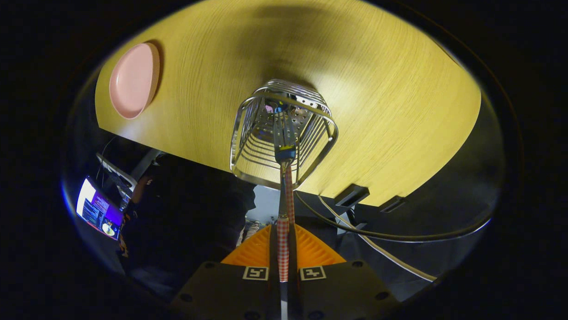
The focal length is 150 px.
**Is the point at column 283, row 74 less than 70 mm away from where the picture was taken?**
no

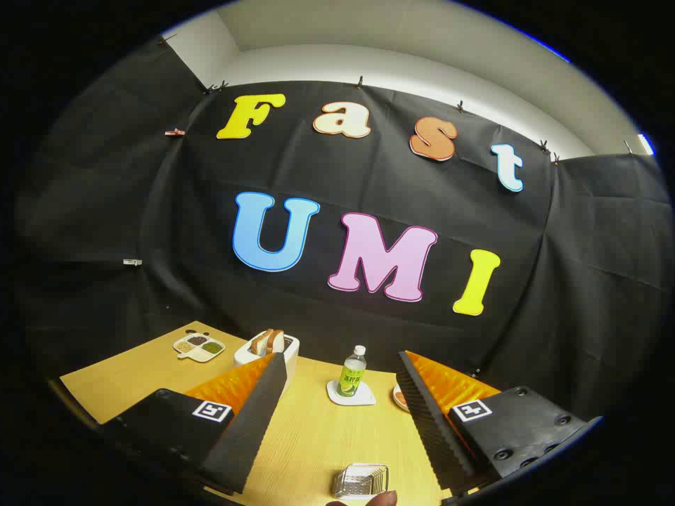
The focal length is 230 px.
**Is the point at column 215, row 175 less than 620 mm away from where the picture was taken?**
no

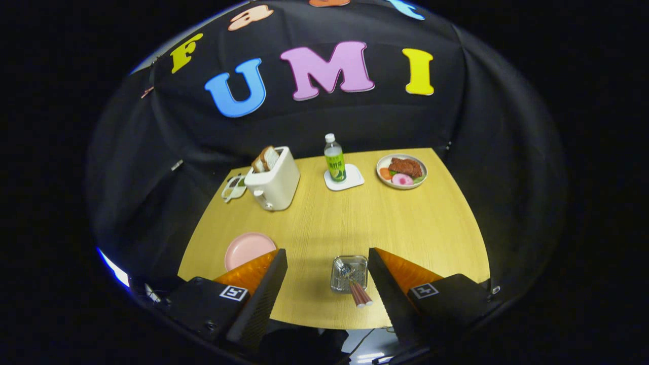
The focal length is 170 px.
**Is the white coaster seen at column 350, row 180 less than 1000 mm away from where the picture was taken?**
yes

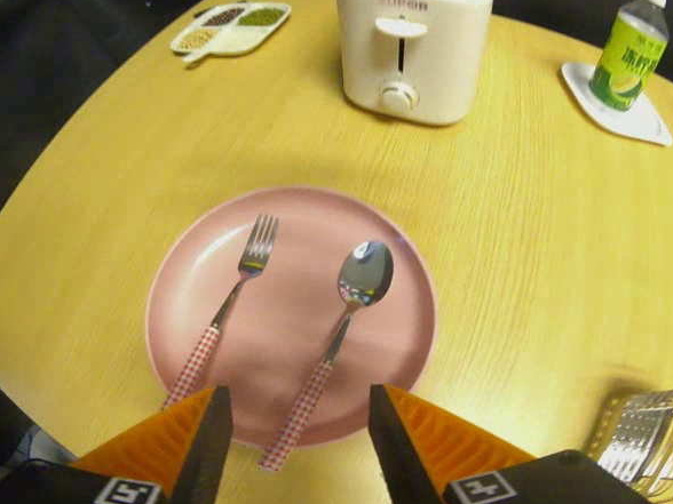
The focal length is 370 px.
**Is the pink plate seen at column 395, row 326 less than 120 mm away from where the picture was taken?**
no

